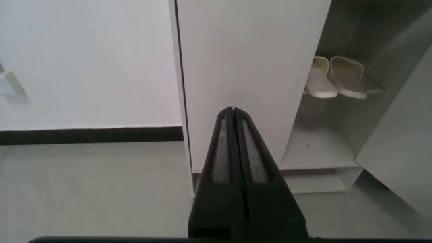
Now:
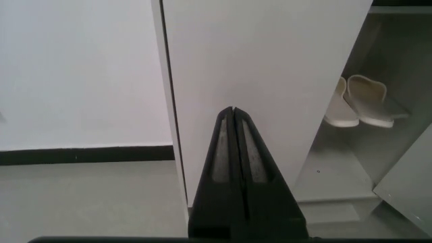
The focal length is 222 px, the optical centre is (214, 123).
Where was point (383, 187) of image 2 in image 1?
[362, 155]
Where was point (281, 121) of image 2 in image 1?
[271, 89]
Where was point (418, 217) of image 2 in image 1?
[389, 178]
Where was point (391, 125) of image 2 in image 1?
[364, 97]
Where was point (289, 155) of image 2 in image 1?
[278, 121]
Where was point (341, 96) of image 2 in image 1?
[325, 75]
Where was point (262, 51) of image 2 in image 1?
[254, 28]
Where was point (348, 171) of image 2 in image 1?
[334, 145]
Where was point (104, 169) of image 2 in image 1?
[115, 148]
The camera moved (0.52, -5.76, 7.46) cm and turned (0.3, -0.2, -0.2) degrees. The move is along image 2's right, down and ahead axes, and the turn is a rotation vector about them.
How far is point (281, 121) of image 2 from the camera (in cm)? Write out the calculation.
Match in image 1: (271, 89)
Lens distortion: small
Corrected for the turn = (271, 89) rotated by (-0.3, 0.2, 0.2) degrees = (272, 90)
Shift in y = 90 − 121 = -31 px
Pixels from centre = 90 − 123 = -33 px
Depth = (focal length × move down − pixels from centre × move ahead) / shift = (222 × (-5.76) − (-33) × 7.46) / (-31) = (-1278.72 − (-246.18)) / (-31) = -1032.54 / (-31) = 33.3 cm
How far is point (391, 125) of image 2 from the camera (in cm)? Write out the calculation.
Match in image 1: (364, 97)
Lens distortion: small
Corrected for the turn = (364, 97) rotated by (-0.3, 0.2, 0.2) degrees = (365, 99)
Shift in x = 365 − 391 = -26 px
Pixels from centre = 365 − 214 = 151 px
Depth = (focal length × move right − pixels from centre × move ahead) / shift = (222 × 0.52 − 151 × 7.46) / (-26) = (115.44 − 1126.46) / (-26) = -1011.02 / (-26) = 38.9 cm
